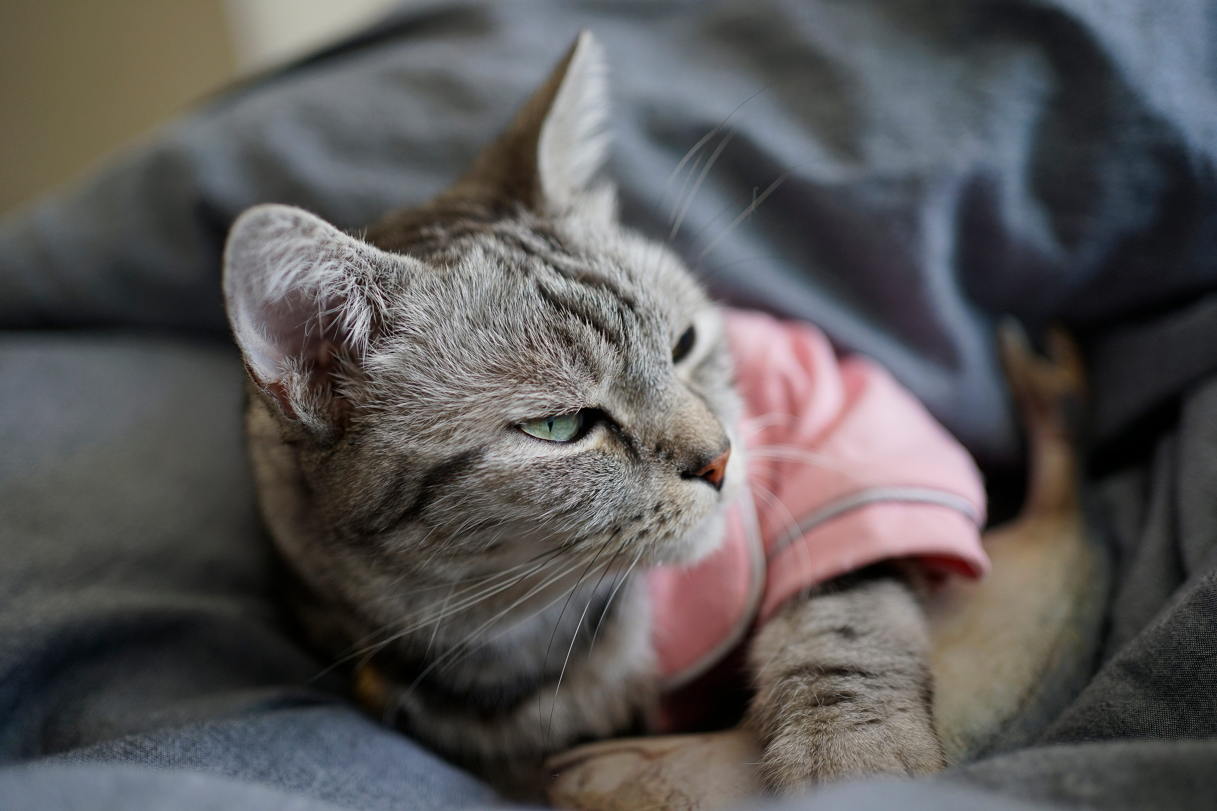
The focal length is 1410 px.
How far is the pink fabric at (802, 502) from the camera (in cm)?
37.7
